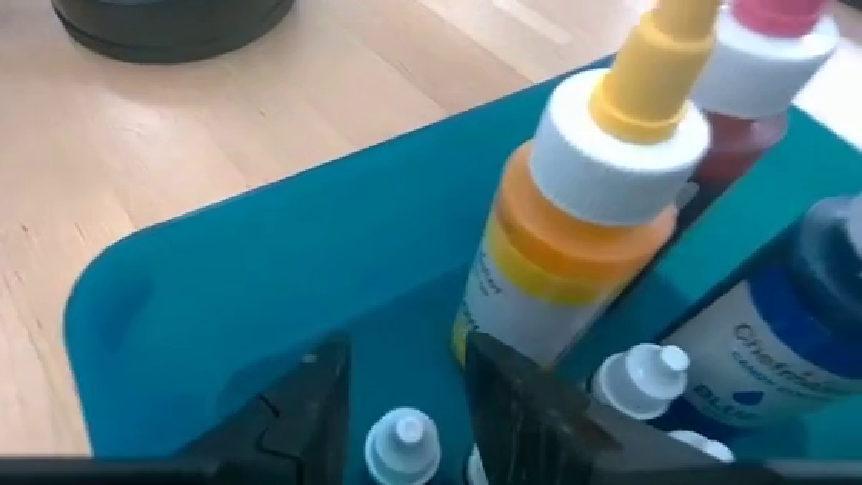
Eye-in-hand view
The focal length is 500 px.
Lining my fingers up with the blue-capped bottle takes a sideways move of 8.4 cm right.
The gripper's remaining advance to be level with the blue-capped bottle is 0.9 cm.
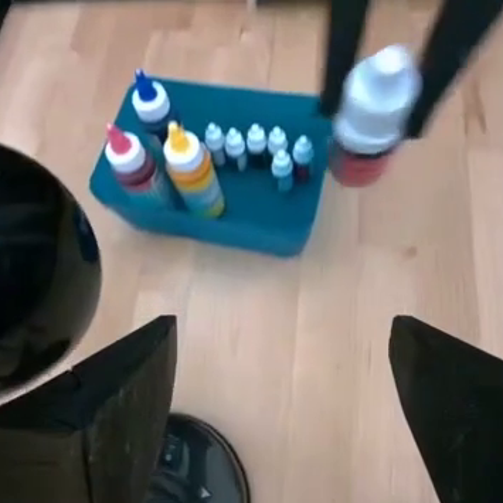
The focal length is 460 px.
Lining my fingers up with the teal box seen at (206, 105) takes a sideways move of 3.6 cm left.
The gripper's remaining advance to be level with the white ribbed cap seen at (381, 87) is 0.8 cm.
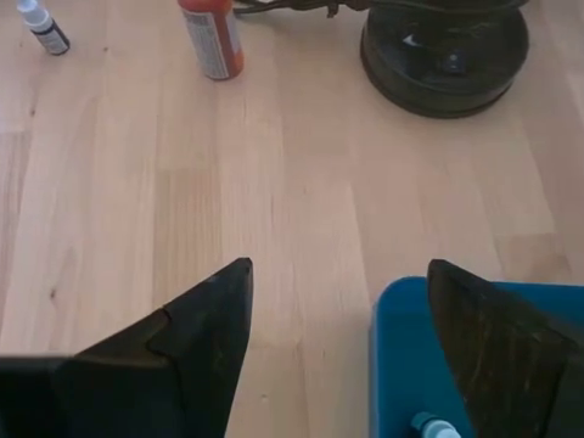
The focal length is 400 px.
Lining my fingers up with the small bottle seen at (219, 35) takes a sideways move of 7.1 cm left.
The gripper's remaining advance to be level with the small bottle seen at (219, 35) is 20.3 cm.
